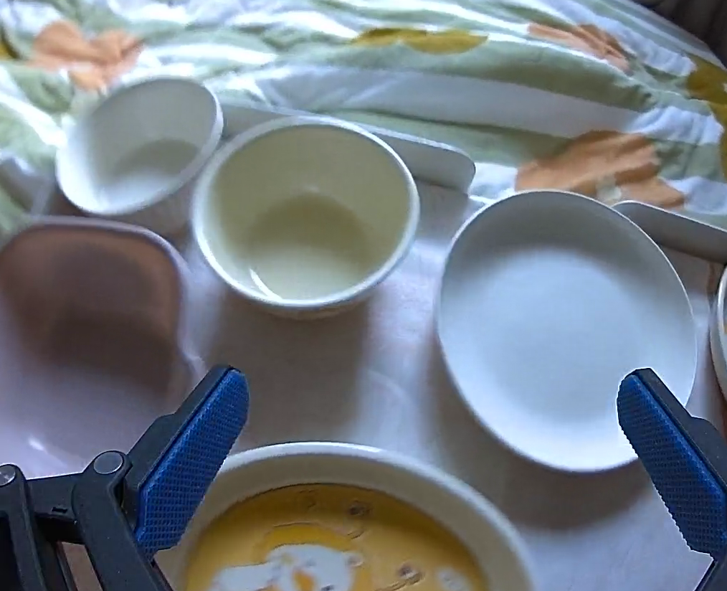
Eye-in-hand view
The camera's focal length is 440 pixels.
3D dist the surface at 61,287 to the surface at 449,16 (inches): 28.7
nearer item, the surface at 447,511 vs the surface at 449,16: surface at 447,511
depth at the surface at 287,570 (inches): 7.7
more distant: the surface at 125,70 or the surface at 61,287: surface at 125,70
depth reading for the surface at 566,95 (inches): 21.3
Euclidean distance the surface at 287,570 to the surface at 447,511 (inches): 3.5
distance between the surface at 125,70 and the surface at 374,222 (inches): 24.4
